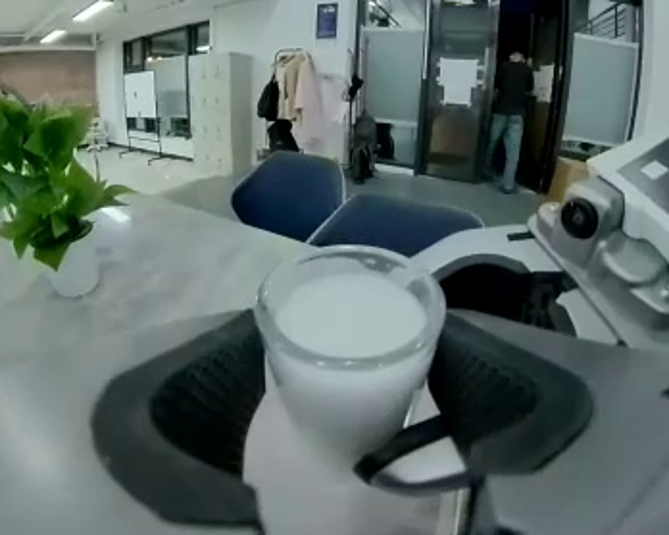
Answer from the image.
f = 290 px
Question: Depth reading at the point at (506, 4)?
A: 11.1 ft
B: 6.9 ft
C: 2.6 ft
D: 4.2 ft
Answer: B: 6.9 ft

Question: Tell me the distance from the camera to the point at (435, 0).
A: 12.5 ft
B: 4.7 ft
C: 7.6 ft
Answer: C: 7.6 ft

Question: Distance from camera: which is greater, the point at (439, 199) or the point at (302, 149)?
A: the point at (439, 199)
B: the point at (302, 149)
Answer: B: the point at (302, 149)

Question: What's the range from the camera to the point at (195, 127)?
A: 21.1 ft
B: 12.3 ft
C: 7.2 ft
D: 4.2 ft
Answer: B: 12.3 ft

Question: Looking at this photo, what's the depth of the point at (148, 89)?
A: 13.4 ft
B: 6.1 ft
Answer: A: 13.4 ft

